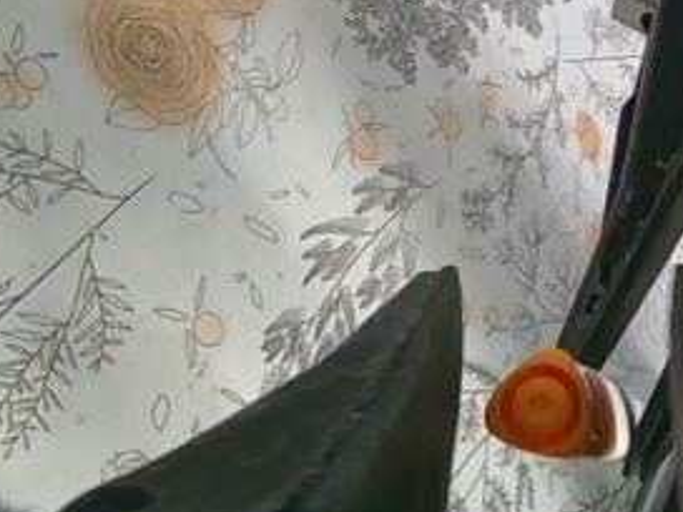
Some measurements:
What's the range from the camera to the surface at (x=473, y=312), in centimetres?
Approx. 37.1 centimetres.
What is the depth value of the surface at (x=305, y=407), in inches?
Approx. 3.8 inches.
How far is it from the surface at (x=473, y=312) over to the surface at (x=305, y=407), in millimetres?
Approx. 278 millimetres.
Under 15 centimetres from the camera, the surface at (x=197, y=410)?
No.
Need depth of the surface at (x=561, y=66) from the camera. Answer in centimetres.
Approx. 45.3 centimetres.
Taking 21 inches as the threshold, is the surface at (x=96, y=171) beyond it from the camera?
No.
